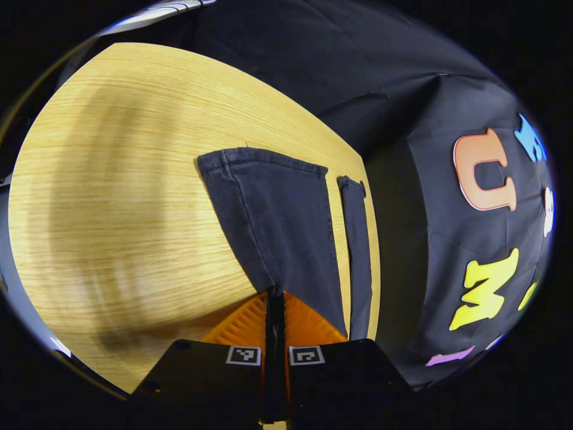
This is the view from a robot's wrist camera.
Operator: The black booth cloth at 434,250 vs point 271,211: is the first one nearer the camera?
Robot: nope
